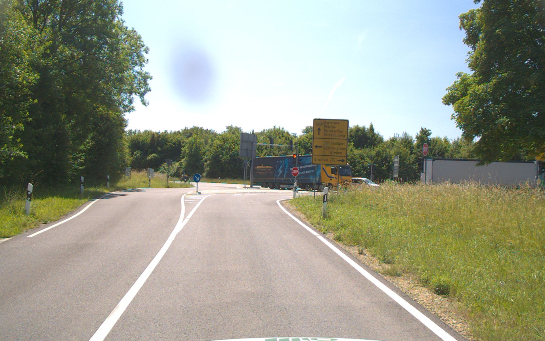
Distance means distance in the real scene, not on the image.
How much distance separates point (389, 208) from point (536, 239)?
7.43 m

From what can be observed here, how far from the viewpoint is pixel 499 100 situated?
20.6 meters

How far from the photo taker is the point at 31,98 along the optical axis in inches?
883

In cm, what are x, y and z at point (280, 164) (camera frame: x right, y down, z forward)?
(49, -39, 5824)

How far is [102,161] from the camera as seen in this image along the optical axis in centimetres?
3827

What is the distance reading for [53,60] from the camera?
22.9m

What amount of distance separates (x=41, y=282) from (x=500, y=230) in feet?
28.6

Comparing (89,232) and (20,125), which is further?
(20,125)

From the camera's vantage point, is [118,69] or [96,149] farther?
[96,149]

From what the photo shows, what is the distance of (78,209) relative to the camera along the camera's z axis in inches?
686

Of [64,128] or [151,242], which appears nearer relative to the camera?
[151,242]

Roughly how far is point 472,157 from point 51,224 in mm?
18927

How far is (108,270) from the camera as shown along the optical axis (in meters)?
6.85

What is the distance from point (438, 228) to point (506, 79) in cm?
998

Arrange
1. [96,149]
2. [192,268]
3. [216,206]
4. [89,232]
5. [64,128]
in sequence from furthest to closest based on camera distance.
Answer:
[96,149] → [64,128] → [216,206] → [89,232] → [192,268]

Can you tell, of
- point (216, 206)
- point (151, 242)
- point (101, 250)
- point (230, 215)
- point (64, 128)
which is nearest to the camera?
point (101, 250)

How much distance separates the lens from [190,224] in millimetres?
12537

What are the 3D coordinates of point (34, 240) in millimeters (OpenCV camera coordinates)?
(-5108, 1466, 9668)

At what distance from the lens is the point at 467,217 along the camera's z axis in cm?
1147

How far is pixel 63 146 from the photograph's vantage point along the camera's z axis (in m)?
29.4

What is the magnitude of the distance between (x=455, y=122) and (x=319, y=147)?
7.30 m

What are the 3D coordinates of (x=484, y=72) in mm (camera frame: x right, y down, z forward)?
(9543, -4174, 21017)

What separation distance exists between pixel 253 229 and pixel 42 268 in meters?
5.55
